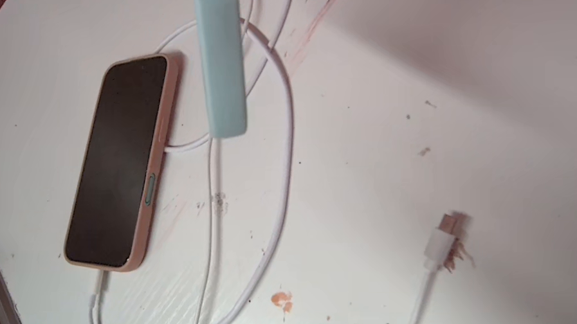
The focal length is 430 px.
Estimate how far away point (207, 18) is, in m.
0.102
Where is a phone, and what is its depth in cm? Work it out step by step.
Pixel: (116, 191)
Edge pixels: (101, 268), (142, 57)
Apparent size = √((142 - 101)² + (268 - 57)²) = 215 px
Actual size ≈ 14.8 cm
Distance from the camera = focal length × actual size / apparent size = 430 × 14.8 / 215 = 29.6 cm
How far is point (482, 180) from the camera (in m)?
0.207
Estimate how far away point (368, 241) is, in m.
0.224
